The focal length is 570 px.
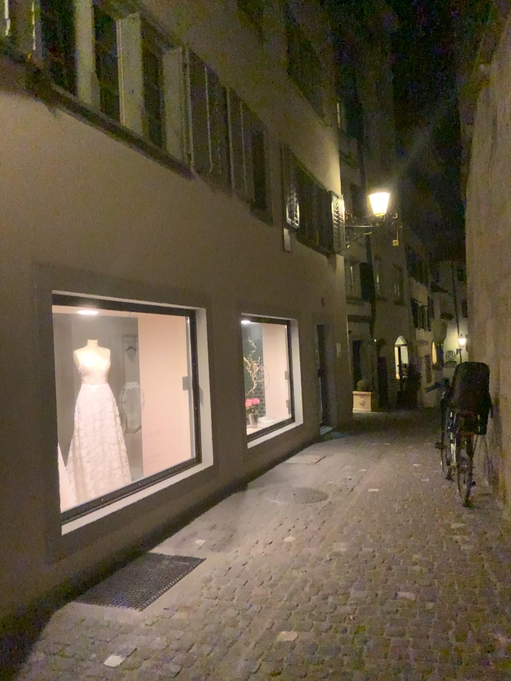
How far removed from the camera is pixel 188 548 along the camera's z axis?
4.43 m

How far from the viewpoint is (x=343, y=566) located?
3.87 metres

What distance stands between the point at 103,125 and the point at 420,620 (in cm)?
418

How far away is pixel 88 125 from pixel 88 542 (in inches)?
124

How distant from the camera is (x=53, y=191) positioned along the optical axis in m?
3.97

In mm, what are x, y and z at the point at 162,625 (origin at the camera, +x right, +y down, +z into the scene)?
(-531, 1687, 3268)

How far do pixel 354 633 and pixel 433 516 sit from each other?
212cm

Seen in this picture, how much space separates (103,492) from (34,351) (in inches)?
60.2

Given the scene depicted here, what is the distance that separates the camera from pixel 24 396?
11.8 feet

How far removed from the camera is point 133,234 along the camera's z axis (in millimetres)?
4930

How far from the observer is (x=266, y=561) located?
4066 mm

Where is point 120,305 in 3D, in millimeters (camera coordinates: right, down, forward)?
(-1128, -228, 4746)

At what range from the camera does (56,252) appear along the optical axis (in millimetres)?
3963

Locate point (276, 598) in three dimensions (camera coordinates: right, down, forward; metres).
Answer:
(0.14, 1.63, 3.48)

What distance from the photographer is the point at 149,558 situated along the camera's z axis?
4.30 meters

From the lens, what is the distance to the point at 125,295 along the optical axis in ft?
15.5

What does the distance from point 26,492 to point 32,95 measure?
2.63 meters

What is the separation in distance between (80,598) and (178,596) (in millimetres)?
645
